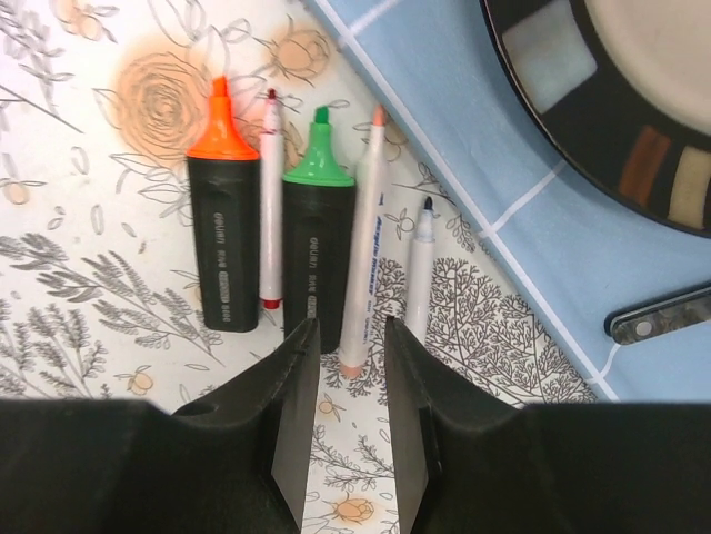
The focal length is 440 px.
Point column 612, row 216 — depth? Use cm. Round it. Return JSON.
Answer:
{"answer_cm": 17}
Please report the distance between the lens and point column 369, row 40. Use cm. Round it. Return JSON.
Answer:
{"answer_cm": 14}
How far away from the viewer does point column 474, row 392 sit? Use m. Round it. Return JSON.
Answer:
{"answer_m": 0.08}
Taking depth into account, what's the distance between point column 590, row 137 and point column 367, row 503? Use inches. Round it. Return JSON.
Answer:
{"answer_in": 8}
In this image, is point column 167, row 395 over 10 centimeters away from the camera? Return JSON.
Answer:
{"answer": true}
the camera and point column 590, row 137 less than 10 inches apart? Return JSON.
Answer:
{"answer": true}
